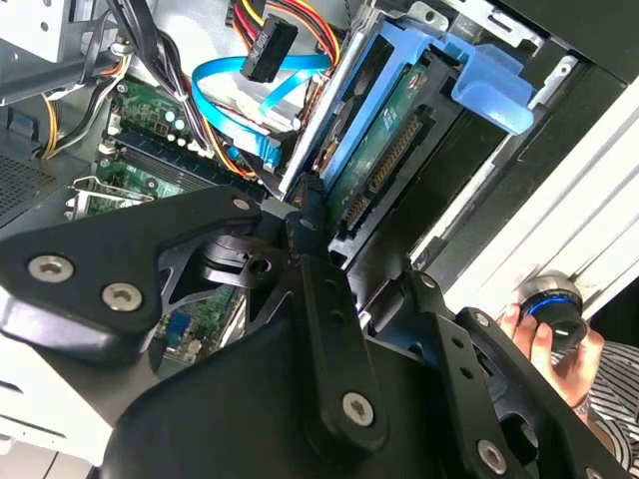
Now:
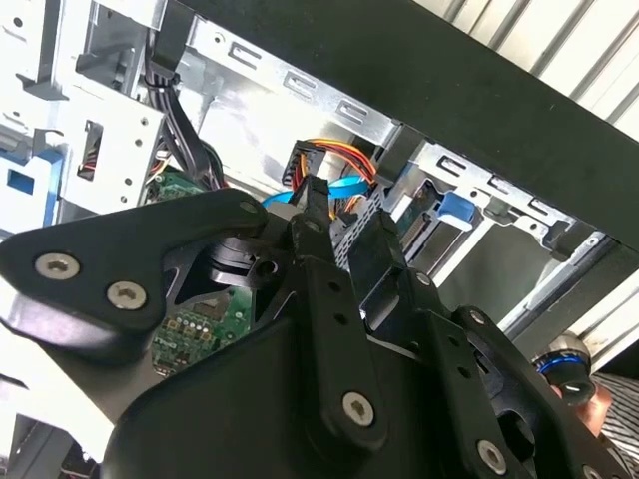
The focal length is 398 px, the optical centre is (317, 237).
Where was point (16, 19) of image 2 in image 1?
out of view
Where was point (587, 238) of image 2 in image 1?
[558, 66]
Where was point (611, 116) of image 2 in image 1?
hidden
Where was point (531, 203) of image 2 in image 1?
[492, 15]
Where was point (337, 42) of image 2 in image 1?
out of view
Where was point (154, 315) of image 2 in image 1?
on the gripper
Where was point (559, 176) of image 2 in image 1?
out of view
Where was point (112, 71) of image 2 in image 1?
out of view
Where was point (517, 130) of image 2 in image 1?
out of view
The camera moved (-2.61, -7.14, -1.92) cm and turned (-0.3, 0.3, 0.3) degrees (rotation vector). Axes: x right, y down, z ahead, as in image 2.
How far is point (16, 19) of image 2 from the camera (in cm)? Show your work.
In image 1: out of view, so can't triangulate
Estimated depth ≈ 14.5 cm
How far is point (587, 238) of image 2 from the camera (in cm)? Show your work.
In image 1: (558, 66)
Lens distortion: small
Corrected for the turn = (558, 66) rotated by (0.3, -0.3, -0.3) degrees = (555, 63)
Parallax in y = 63 - 238 = -175 px
Pixels from centre = 63 - 237 = -174 px
Depth = (focal length · move down - pixels from centre · move ahead) / parallax = (398 · (-7.14) - (-174) · (-1.92)) / (-175) = (-2841.72 - 334.08) / (-175) = -3175.8 / (-175) = 18.1 cm
